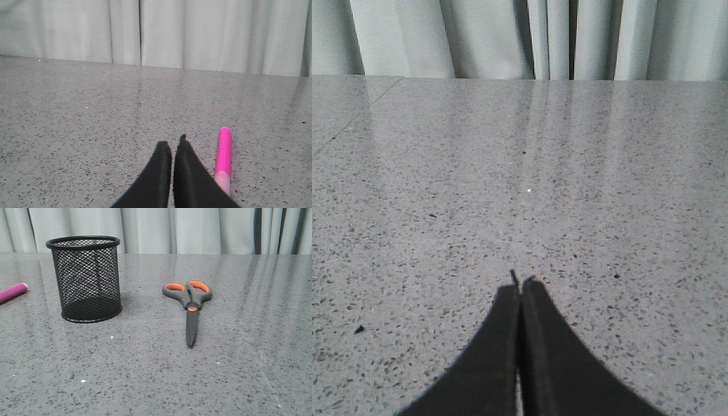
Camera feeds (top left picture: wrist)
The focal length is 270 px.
Question: In which direction and by how much should the end effector translate sideways to align with the pen seen at (223,159), in centimeters? Leave out the unit. Positive means right.
Answer: 5.4

Question: If the hand keeps moving straight where it points, how far until the fingertips are level with the pen seen at (223,159), in centimeters? Leave out the unit.
Answer: 13.9

